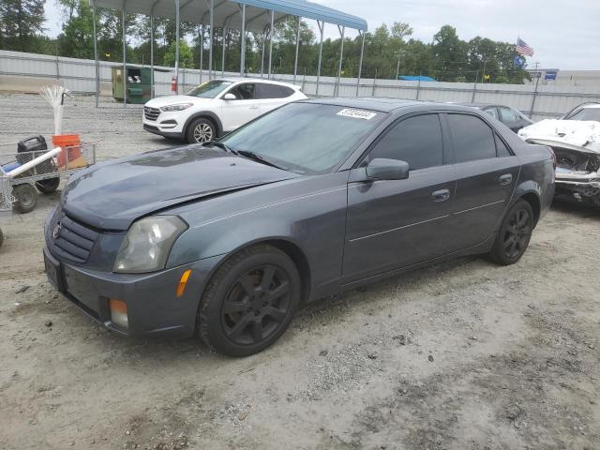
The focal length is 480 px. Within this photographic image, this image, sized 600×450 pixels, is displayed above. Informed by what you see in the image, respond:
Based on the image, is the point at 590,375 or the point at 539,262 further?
the point at 539,262

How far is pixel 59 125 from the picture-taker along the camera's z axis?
6277mm

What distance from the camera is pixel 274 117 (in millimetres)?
4273

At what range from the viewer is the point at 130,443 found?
7.47 ft

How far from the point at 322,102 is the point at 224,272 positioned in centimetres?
208

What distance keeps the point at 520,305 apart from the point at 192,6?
1976 centimetres

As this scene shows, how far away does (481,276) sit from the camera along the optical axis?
470 cm

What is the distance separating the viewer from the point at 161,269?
8.48ft

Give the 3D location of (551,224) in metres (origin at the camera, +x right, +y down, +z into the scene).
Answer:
(3.64, -0.01, 6.95)

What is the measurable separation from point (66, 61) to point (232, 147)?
2965cm

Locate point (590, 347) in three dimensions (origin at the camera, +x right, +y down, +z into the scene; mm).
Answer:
(2114, 891, 3498)

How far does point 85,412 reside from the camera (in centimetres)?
247

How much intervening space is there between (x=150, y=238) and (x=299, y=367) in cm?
120

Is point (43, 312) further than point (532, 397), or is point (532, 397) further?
point (43, 312)

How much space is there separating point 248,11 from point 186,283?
2060cm

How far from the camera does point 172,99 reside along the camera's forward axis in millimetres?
11445

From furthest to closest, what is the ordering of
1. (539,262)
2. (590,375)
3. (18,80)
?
(18,80)
(539,262)
(590,375)

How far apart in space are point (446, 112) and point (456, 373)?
2.25 m

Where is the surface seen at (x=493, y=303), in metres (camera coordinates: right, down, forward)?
(1.66, 0.67, 4.13)

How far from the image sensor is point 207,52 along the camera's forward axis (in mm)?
50469

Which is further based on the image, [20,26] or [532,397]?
[20,26]

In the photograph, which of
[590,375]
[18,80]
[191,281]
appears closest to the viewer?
[191,281]

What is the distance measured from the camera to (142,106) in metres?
21.2
